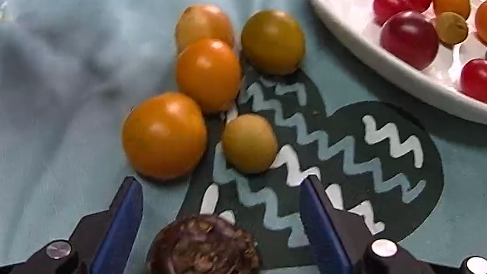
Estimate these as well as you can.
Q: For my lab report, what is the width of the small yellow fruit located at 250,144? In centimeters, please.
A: 2.5 cm
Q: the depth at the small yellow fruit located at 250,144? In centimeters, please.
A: 15.0 cm
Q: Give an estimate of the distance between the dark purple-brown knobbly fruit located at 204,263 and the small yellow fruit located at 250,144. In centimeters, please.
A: 5.9 cm
